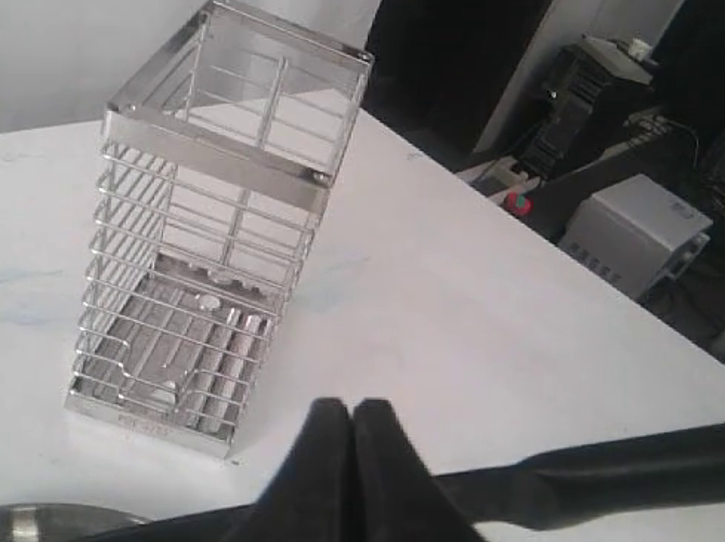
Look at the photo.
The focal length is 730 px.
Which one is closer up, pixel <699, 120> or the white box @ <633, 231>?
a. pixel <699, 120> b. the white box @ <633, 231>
b
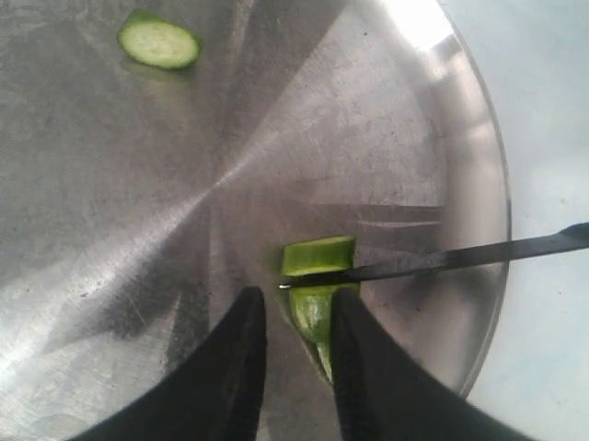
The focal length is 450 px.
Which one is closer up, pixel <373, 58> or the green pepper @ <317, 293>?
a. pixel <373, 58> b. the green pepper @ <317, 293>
b
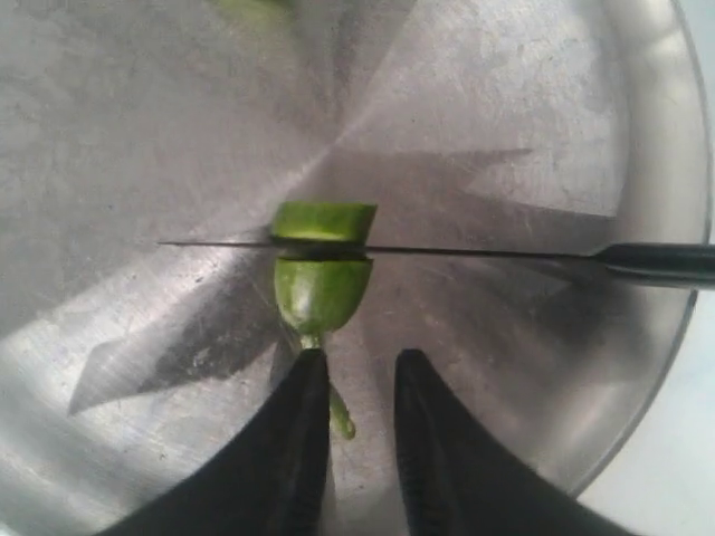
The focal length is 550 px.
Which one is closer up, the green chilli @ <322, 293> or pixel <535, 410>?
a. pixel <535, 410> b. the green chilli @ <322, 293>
b
